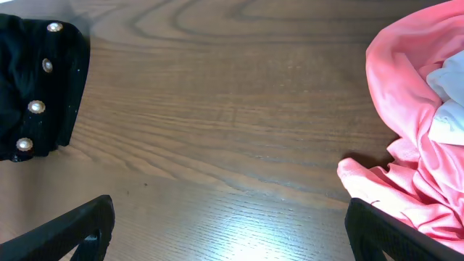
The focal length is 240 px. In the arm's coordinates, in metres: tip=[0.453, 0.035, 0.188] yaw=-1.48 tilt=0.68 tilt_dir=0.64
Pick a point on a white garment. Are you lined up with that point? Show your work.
White garment: pixel (445, 79)
Spot straight below the gripper: (296, 180)
Offset right in the picture: about 0.133 m
Offset up in the picture: about 0.092 m
Picture right, in the arm's axes = (cos(yaw), sin(yaw)) = (cos(-1.48), sin(-1.48)) = (0.091, -0.996)
Picture up, in the arm's axes = (-sin(yaw), cos(yaw)) = (0.996, 0.091)
Move = offset right * picture right + offset up * picture up = 0.133 * (0.091, -0.996) + 0.092 * (0.996, 0.091) = (0.104, -0.124) m
Goal = tip + move = (0.453, 0.035) + (0.104, -0.124) = (0.557, -0.089) m
Distance to move = sqrt(0.104^2 + (-0.124)^2) = 0.162 m
Lined up (within 0.02 m)? 0.162 >= 0.02, so no
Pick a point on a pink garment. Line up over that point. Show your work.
Pink garment: pixel (416, 191)
Spot straight below the gripper: (296, 180)
Offset right in the picture: about 0.110 m
Offset up in the picture: about -0.005 m
Picture right, in the arm's axes = (cos(yaw), sin(yaw)) = (cos(-1.48), sin(-1.48)) = (0.091, -0.996)
Picture up, in the arm's axes = (-sin(yaw), cos(yaw)) = (0.996, 0.091)
Move = offset right * picture right + offset up * picture up = 0.110 * (0.091, -0.996) + (-0.005) * (0.996, 0.091) = (0.005, -0.110) m
Goal = tip + move = (0.453, 0.035) + (0.005, -0.110) = (0.458, -0.075) m
Distance to move = sqrt(0.005^2 + (-0.110)^2) = 0.110 m
Lined up before the move (within 0.02 m)? 0.110 >= 0.02, so no
